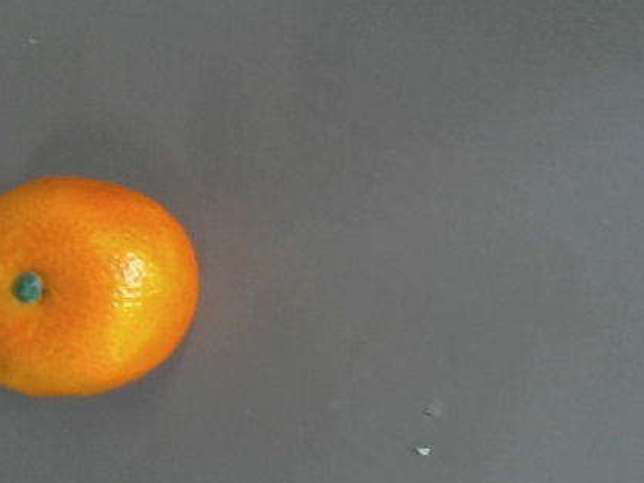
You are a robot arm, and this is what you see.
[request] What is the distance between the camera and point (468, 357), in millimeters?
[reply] 255 mm
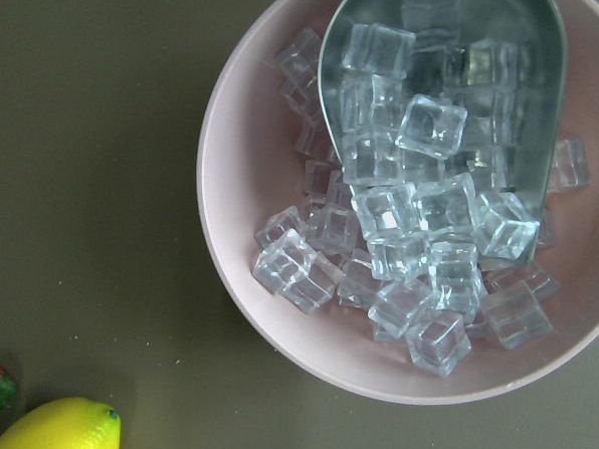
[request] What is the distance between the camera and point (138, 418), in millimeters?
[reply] 325 mm
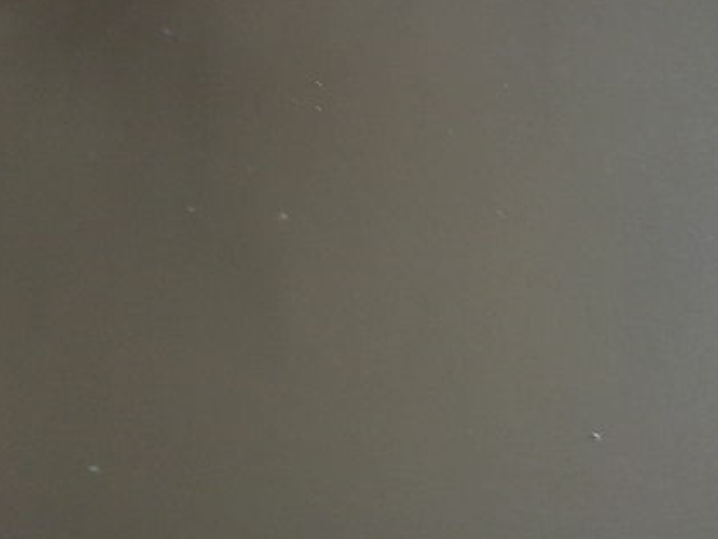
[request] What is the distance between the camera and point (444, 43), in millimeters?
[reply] 316 mm
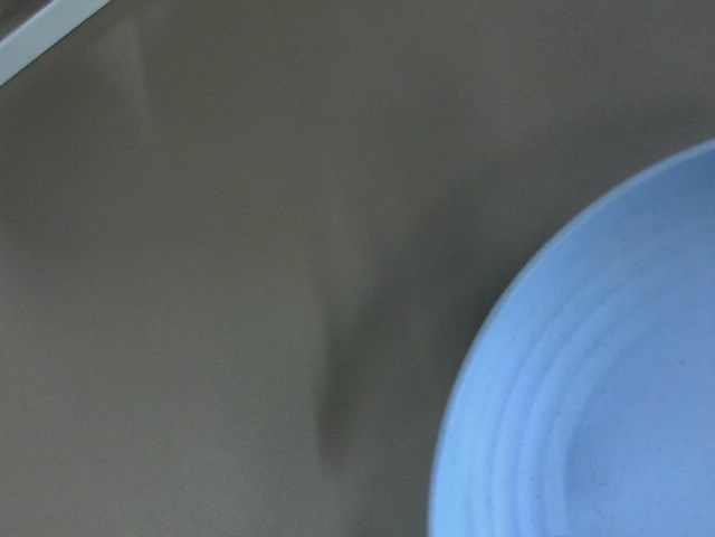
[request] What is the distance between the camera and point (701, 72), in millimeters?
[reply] 166 mm
